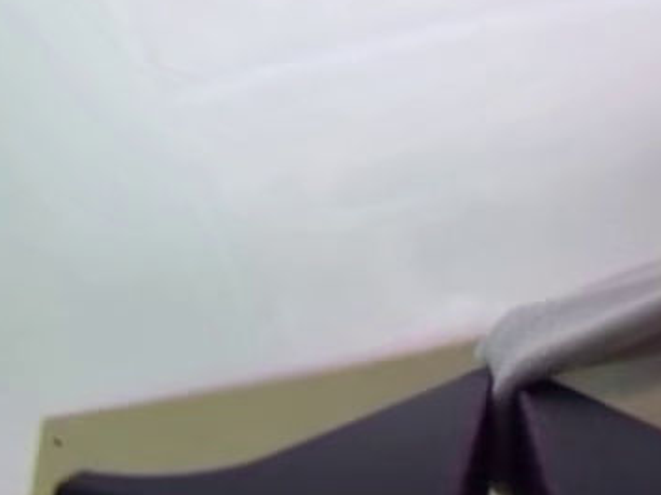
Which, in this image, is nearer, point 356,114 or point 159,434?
point 356,114

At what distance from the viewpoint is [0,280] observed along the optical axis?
45.3 centimetres

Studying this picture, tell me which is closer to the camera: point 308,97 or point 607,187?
point 308,97

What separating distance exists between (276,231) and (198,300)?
8.8 centimetres

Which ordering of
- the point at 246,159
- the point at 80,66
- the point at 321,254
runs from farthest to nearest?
the point at 321,254, the point at 246,159, the point at 80,66

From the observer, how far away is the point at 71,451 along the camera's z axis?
507 millimetres

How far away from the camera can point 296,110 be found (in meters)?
0.38

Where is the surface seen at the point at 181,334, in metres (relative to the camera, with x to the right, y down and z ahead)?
(-0.119, 0.067, 0.494)

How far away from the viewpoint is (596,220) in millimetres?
441

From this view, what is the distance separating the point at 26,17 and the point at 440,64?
248 mm

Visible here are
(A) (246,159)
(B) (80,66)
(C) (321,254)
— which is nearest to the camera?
(B) (80,66)

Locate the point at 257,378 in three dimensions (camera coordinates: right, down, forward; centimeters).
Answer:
(-6.2, 10.6, 52.0)

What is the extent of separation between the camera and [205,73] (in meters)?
0.36

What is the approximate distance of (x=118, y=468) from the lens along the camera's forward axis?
18.97 inches

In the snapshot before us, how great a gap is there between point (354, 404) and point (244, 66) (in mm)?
252

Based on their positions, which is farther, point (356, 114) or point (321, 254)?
point (321, 254)

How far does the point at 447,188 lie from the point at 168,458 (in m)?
0.30

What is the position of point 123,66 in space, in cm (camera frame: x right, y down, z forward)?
(-12.5, -10.1, 35.2)

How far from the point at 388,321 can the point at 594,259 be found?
0.546 ft

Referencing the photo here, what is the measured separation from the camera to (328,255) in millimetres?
451

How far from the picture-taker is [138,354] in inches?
20.01

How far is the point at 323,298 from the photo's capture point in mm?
477

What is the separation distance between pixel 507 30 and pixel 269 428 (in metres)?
0.33
